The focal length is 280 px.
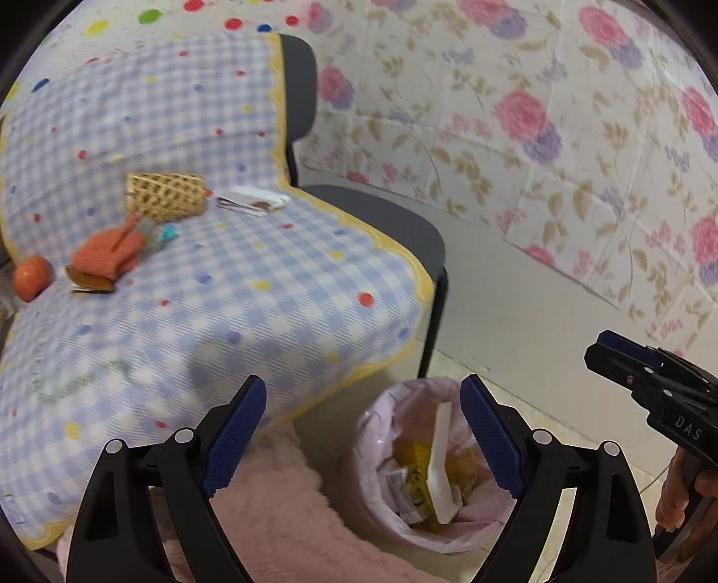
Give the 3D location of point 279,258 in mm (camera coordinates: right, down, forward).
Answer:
(-87, -50, 282)

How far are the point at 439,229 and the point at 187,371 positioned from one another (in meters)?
0.60

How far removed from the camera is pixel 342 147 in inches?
25.98

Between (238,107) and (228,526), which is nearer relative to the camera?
(228,526)

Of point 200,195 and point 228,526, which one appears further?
point 200,195

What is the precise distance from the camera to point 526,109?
0.36m

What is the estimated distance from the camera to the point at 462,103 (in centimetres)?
42.9

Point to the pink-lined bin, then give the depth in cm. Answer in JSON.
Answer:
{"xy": [372, 484], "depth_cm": 29.1}

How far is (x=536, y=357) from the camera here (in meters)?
0.61

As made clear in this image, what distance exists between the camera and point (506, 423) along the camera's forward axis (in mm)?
75

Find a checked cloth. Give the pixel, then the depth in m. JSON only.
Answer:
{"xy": [215, 305], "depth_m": 0.214}

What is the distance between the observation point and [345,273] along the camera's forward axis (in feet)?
0.89

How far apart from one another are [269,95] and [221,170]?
0.17 m

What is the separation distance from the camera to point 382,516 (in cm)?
25.5

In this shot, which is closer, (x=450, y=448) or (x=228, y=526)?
(x=228, y=526)

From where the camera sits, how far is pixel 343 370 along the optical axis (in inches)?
9.84

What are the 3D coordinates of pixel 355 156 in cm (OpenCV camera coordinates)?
(-1.6, -39.1, 65.4)

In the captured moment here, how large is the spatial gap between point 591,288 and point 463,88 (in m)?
0.50

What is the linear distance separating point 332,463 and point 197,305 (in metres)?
0.48
